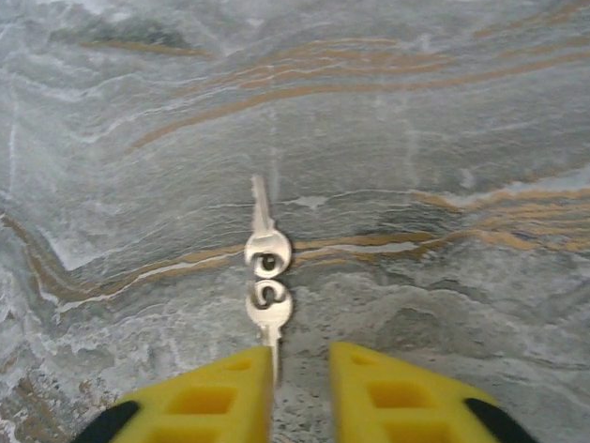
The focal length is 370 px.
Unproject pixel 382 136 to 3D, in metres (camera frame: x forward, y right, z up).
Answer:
(0.101, 0.024, 0.023)

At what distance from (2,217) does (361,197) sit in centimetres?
13.5

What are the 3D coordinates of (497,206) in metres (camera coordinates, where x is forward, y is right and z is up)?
(0.092, 0.051, 0.004)

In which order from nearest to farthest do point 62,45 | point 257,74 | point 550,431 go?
point 550,431 < point 257,74 < point 62,45

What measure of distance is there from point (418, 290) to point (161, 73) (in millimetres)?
106

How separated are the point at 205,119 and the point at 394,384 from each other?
0.092 m

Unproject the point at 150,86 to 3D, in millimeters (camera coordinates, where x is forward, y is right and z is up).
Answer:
(124, -49, 46)

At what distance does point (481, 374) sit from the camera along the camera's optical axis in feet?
0.295

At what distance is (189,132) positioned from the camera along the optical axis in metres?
0.118

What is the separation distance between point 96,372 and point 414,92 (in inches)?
5.24

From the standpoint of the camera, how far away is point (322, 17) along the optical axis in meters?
0.108

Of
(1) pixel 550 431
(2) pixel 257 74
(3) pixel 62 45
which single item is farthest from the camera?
(3) pixel 62 45

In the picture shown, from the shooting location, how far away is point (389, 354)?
0.317ft

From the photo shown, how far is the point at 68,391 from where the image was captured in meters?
0.125

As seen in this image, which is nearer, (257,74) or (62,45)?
(257,74)

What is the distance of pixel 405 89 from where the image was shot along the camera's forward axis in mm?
100

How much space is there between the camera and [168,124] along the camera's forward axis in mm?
121

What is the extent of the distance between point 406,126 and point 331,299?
5.2 centimetres

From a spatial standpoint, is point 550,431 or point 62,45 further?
point 62,45

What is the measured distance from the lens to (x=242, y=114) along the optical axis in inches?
4.47

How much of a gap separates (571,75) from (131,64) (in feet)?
0.433

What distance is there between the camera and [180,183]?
118 millimetres
